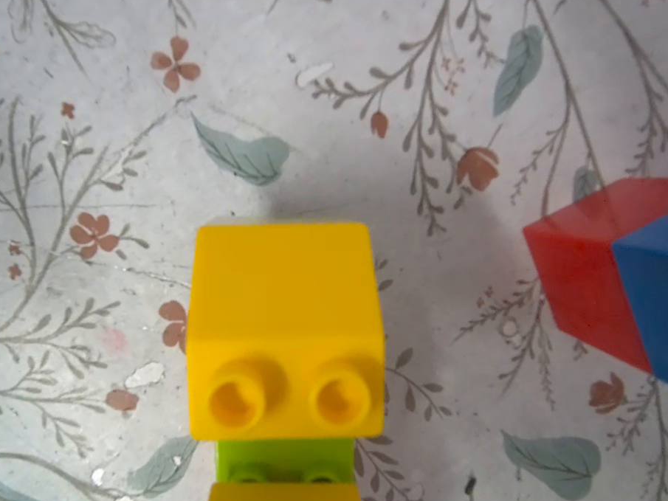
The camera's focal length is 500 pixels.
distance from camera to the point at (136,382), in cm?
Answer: 14.2 centimeters
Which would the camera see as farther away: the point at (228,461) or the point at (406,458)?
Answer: The point at (406,458)
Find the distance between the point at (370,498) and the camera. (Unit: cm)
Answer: 15.5 centimeters
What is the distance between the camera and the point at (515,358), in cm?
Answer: 15.6 centimeters
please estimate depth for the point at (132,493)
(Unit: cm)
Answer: 14.6 centimeters
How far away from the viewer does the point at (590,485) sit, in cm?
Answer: 16.3 centimeters
